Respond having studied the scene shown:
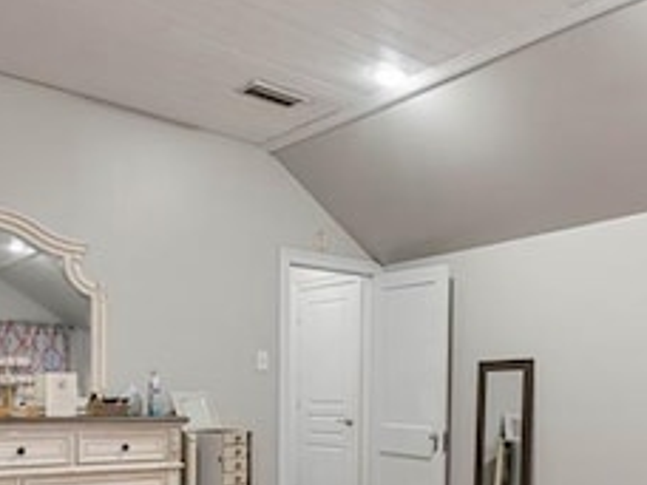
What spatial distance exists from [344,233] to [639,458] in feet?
8.12

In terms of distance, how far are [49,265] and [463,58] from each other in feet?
7.34

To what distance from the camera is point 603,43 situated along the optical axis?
3.53 m

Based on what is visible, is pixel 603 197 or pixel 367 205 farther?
pixel 367 205

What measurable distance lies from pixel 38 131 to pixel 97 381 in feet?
4.14

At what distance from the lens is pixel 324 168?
5.18 meters

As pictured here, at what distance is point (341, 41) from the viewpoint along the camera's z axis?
3817 millimetres

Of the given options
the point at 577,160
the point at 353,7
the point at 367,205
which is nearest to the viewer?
the point at 353,7

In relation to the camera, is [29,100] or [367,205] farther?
[367,205]

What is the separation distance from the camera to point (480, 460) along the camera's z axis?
485 cm

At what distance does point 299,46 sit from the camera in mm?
3903

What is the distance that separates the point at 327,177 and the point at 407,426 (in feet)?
5.58

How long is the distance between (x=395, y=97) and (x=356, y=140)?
0.52m

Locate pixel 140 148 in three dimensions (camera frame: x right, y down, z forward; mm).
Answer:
(-950, -463, 4739)

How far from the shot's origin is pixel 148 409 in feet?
14.3

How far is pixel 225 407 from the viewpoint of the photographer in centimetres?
477

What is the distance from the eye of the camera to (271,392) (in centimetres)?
495

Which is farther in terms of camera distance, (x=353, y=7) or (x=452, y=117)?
(x=452, y=117)

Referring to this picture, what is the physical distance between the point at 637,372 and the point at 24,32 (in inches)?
129

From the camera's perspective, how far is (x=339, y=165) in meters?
5.11

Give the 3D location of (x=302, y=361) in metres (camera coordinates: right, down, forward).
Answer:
(-0.15, 1.00, 6.75)

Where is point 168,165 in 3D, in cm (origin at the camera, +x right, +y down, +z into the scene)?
(-82, -38, 483)

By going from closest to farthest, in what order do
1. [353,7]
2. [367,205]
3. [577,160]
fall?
[353,7], [577,160], [367,205]
